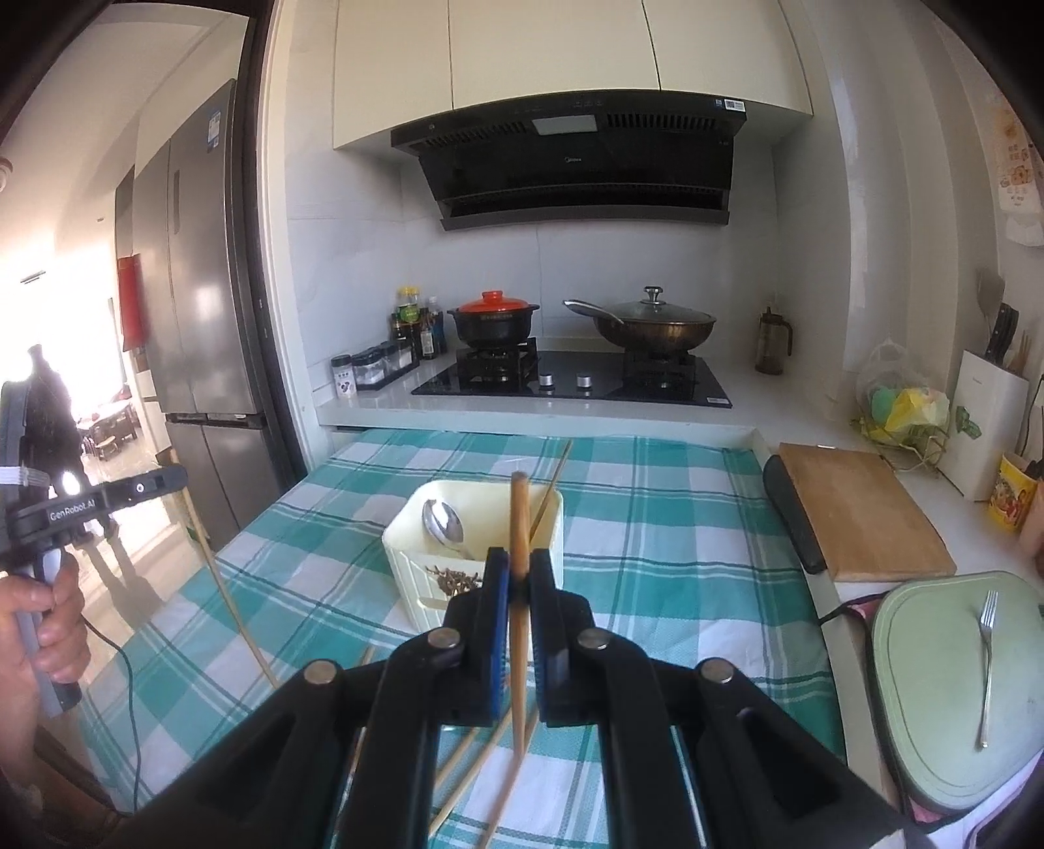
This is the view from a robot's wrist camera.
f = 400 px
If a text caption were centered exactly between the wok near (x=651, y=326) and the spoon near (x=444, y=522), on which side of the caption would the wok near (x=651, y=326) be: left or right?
Right
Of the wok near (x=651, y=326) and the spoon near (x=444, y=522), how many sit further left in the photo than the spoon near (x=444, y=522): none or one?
None
